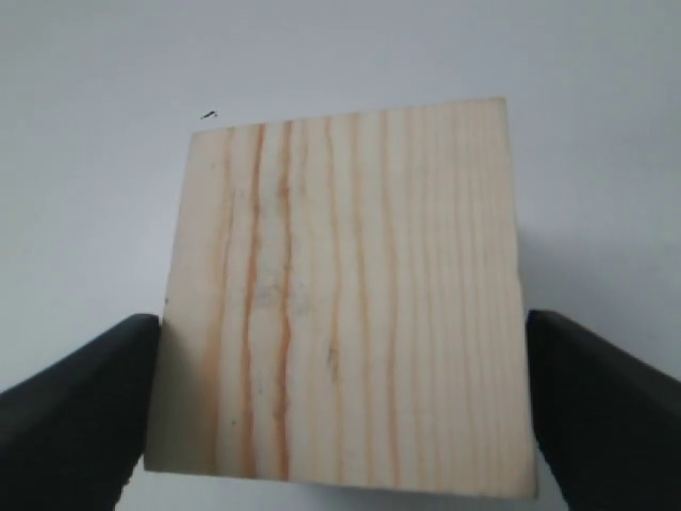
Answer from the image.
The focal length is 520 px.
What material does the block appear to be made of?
Light-coloured, grained wood
depth of the spot at pixel (120, 275)
0.220 m
farther from camera: the spot at pixel (449, 256) than the spot at pixel (168, 179)?
no
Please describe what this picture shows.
A pale wooden block with streaks of darker grain is positioned between two dark gripper fingers above a plain, light grey surface.
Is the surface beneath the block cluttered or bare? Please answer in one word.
Bare
Find which of the spot at pixel (132, 195) and the cube near (351, 309) lies farther from the camera.
the spot at pixel (132, 195)
What's the straight distance from the cube near (351, 309) over to the spot at pixel (449, 256)?
0.020 m
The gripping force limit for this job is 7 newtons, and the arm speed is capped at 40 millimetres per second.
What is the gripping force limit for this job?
The gripping force limit is 7 newtons.
